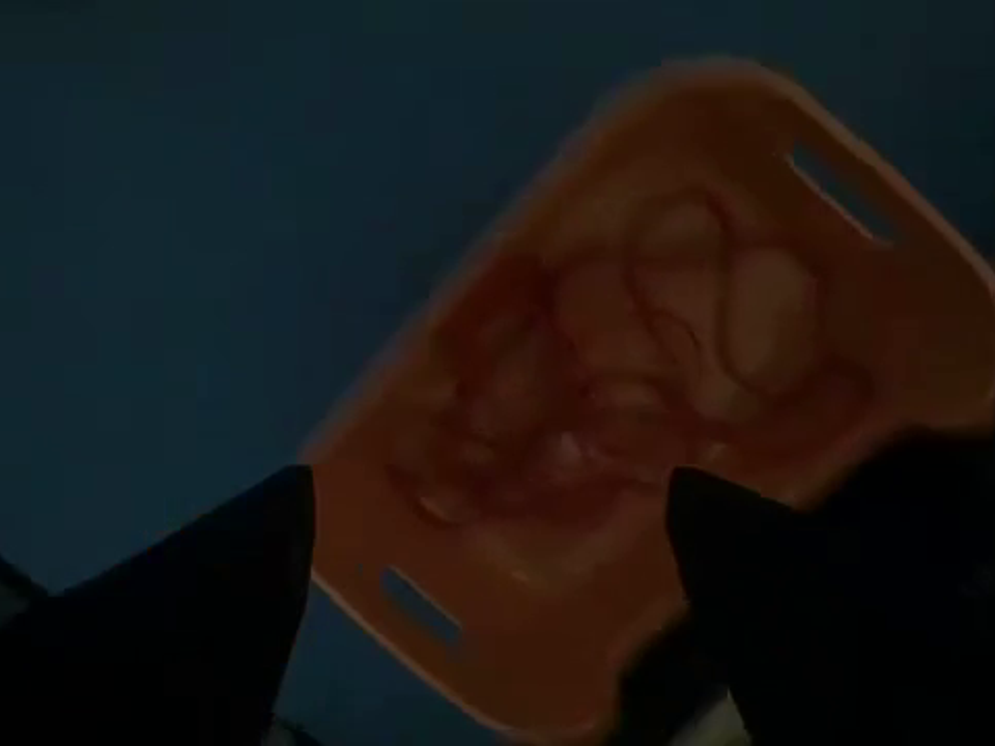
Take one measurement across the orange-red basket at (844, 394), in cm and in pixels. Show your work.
Real size ≈ 15.3 cm
Edges: (402, 659), (892, 170)
Size in pixels = √((892 - 402)² + (659 - 170)²) = 692 px
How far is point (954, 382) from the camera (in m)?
0.144
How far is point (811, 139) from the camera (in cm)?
13.7
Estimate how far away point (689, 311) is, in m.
0.192
